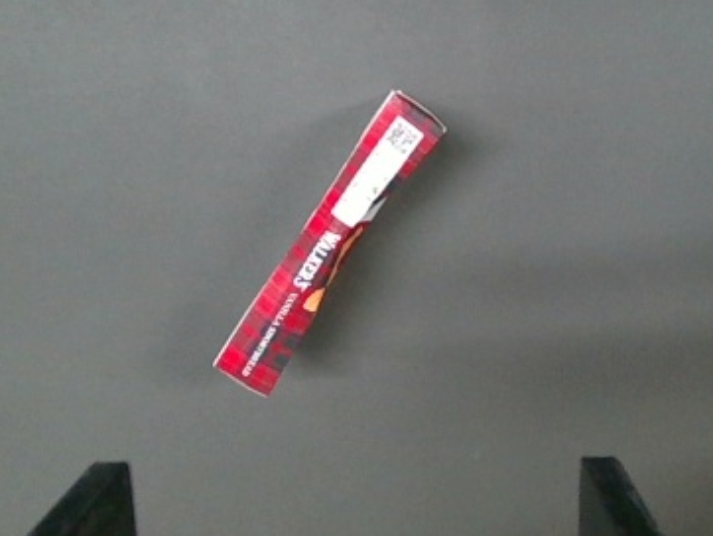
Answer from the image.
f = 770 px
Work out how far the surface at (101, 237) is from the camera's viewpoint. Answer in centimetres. 57.8
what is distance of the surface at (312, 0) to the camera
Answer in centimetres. 53.4
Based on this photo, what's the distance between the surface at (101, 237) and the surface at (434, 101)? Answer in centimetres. 26.5
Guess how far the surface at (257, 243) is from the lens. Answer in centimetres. 57.4
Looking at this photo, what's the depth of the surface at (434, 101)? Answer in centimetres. 54.3
